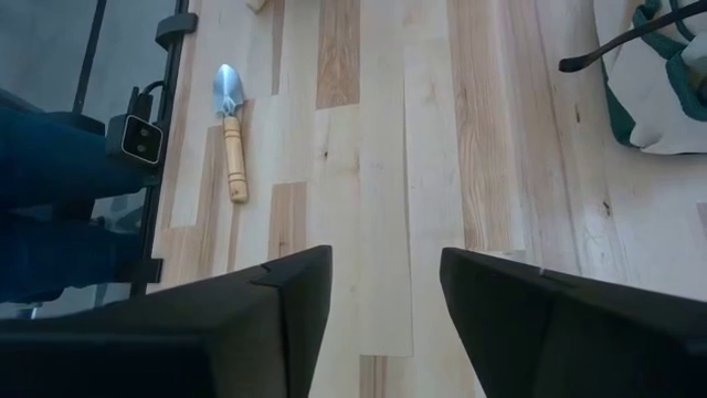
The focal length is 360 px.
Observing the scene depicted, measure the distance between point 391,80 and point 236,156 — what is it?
0.171 meters

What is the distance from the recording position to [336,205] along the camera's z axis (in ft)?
1.087

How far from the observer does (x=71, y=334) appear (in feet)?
0.118

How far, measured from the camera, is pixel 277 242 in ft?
1.117

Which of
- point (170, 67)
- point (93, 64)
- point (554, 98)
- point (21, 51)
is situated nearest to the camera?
point (554, 98)

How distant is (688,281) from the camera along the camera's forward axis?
0.787 feet

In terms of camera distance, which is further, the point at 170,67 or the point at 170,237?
the point at 170,67

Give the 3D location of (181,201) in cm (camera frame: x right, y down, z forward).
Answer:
(-18.6, 0.0, 38.8)

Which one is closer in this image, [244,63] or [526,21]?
[526,21]

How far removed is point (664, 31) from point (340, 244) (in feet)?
0.830

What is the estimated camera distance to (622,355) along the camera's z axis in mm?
48

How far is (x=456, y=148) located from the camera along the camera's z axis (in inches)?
12.20

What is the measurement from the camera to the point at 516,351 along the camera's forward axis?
0.071m

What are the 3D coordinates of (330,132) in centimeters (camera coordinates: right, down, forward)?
(-2.3, -6.8, 35.2)

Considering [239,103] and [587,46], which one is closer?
[587,46]

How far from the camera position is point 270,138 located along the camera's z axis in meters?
0.372

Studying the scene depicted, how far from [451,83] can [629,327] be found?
0.310m

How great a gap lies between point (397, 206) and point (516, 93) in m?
0.140

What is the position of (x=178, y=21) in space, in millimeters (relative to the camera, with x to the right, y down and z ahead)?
(-224, -229, 455)

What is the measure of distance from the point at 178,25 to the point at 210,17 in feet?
0.145

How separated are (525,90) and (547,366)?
294mm

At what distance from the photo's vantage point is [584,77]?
0.292 m

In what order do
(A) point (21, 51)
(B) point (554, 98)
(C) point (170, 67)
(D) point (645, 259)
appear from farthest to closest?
(A) point (21, 51), (C) point (170, 67), (B) point (554, 98), (D) point (645, 259)
